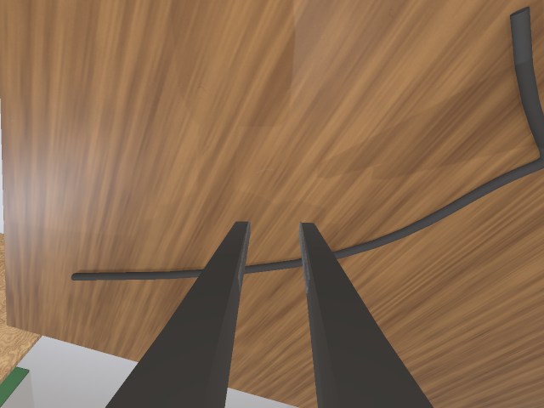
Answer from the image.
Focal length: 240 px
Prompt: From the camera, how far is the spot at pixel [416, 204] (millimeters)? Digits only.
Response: 142

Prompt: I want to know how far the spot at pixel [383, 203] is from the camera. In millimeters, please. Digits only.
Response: 143

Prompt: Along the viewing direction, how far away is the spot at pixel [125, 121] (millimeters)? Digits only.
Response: 122

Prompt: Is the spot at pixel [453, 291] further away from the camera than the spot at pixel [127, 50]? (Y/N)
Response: Y

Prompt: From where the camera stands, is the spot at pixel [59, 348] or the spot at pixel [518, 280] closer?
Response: spot at pixel [518, 280]

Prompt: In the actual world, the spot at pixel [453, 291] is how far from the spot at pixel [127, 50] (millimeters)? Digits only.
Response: 254

